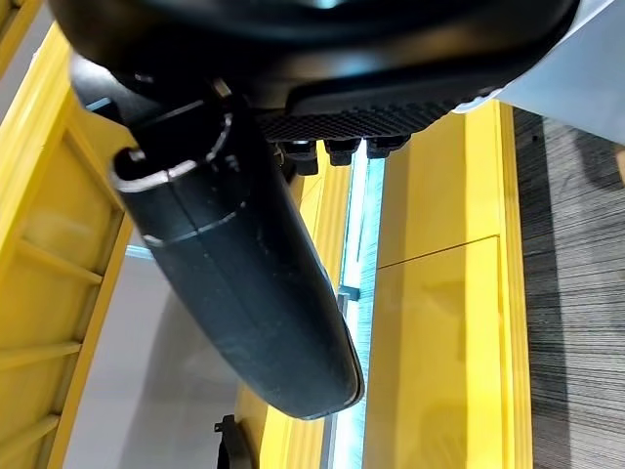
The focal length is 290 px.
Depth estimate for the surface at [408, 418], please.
About 67.2 centimetres.
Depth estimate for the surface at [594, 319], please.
About 56.0 centimetres.
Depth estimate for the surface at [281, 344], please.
About 7.3 centimetres.
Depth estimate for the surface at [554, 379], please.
About 59.6 centimetres.
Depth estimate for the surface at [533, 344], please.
About 64.9 centimetres.
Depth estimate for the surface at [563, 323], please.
About 60.6 centimetres.
